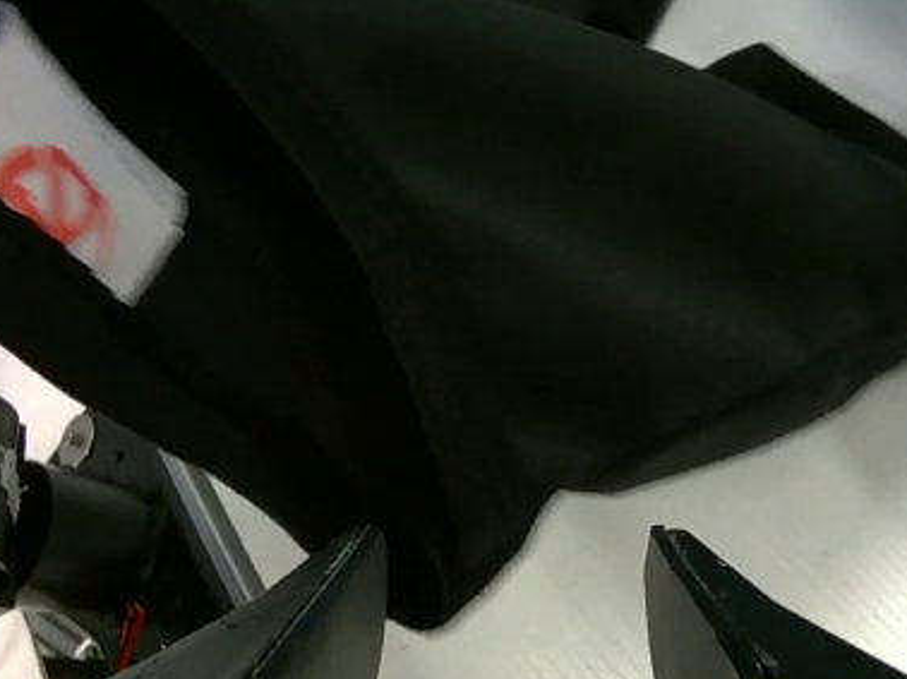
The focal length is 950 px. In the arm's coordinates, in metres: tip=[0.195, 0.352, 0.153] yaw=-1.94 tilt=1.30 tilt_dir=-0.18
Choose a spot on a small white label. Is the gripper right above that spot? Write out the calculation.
Small white label: at (10, 121)
Going straight down, the gripper lands at: (812, 659)
Offset right in the picture: about -0.035 m
Offset up in the picture: about 0.050 m
Picture right, in the arm's axes = (cos(yaw), sin(yaw)) = (cos(-1.94), sin(-1.94)) = (-0.361, -0.933)
Picture up, in the arm's axes = (-sin(yaw), cos(yaw)) = (0.933, -0.361)
Move = offset right * picture right + offset up * picture up = -0.035 * (-0.361, -0.933) + 0.050 * (0.933, -0.361) = (0.059, 0.015) m
New position = tip + move = (0.195, 0.352) + (0.059, 0.015) = (0.254, 0.367) m
Length of the move = sqrt(0.059^2 + 0.015^2) = 0.061 m
Lined up (within 0.02 m)? 0.061 >= 0.02, so no
